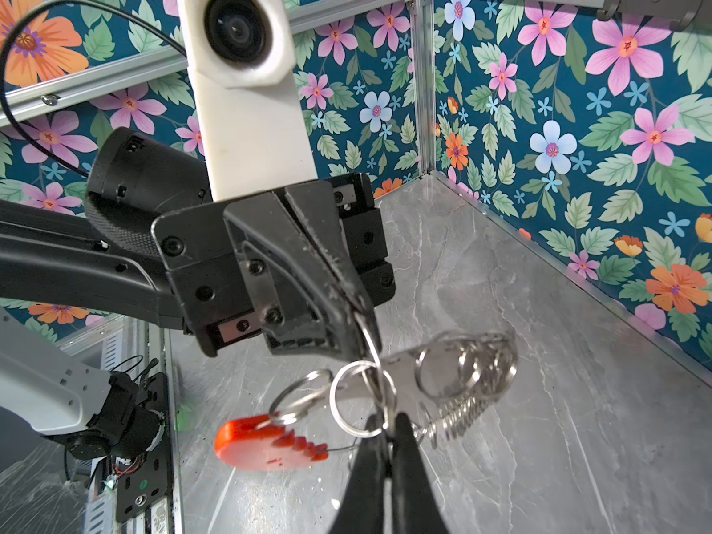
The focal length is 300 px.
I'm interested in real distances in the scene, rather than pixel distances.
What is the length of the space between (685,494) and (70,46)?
0.975 metres

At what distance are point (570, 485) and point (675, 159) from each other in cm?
40.9

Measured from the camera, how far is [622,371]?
0.413 meters

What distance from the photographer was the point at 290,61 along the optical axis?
123 millimetres

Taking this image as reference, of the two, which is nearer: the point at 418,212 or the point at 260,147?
the point at 260,147

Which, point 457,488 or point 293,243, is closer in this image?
point 293,243

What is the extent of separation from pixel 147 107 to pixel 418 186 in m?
0.579

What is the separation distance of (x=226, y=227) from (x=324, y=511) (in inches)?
4.02

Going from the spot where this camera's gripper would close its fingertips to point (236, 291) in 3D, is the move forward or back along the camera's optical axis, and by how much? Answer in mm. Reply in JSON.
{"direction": "forward", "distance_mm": 49}

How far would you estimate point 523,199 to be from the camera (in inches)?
23.38

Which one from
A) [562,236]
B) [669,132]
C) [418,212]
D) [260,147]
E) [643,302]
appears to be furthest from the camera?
[418,212]

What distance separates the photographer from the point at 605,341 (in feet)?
1.454

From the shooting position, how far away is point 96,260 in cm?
22.0

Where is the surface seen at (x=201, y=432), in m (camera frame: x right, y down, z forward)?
(-0.242, 0.247, 0.514)

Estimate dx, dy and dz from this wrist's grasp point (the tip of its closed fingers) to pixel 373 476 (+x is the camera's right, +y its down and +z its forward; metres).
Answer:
(-0.005, -0.003, -0.026)

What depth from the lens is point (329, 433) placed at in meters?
0.464

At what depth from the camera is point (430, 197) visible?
0.748 meters

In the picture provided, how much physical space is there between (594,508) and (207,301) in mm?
476

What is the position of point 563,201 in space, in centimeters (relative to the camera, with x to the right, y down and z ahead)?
(37.9, -11.2, 50.9)

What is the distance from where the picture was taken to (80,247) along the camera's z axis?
8.72 inches

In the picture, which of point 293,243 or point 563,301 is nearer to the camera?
point 293,243

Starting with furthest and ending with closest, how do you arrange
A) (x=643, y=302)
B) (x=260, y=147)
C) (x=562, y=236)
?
(x=562, y=236), (x=643, y=302), (x=260, y=147)

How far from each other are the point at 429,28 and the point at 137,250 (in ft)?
2.284

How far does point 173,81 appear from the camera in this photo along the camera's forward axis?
0.534 meters

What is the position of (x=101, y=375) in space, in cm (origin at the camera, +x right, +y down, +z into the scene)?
(-32.4, 13.0, 42.6)

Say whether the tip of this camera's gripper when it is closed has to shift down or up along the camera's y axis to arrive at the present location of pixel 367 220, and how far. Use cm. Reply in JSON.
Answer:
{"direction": "up", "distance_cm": 7.2}

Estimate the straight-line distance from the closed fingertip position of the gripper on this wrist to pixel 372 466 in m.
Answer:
0.023
